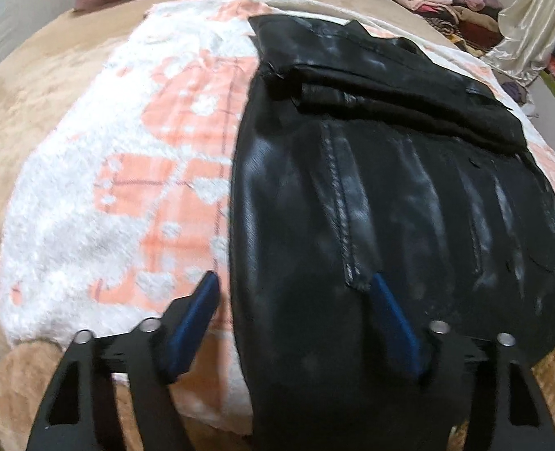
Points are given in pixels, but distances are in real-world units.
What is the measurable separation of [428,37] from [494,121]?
0.659 meters

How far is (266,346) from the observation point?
106 mm

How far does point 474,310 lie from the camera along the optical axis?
0.411 feet

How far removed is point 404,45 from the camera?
34.3cm

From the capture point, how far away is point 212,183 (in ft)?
0.482

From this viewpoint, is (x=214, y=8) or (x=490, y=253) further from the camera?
(x=214, y=8)

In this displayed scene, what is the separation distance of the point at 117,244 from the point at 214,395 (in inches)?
3.86

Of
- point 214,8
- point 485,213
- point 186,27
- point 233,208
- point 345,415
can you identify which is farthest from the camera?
point 214,8

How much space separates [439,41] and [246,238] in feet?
3.388

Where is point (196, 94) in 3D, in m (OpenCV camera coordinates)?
(-0.071, -0.111, 0.187)

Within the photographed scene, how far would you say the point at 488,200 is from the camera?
17.0 cm

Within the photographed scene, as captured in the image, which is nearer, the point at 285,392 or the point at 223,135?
the point at 285,392

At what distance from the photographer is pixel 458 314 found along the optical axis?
0.404ft

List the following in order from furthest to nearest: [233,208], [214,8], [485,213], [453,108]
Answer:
[214,8], [453,108], [485,213], [233,208]

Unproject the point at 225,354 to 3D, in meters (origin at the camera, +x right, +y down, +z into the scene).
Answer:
(-0.028, 0.068, 0.118)

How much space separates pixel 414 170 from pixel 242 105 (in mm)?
142

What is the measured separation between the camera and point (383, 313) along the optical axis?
0.093 meters

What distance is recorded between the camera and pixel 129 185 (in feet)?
0.444

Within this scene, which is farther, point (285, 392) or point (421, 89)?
point (421, 89)

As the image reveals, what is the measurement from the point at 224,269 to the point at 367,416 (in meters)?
0.109

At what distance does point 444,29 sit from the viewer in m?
0.957

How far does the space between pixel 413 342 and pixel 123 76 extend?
12.58 inches

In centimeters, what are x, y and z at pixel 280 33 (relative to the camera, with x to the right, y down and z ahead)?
(0.0, -19.5, 20.3)
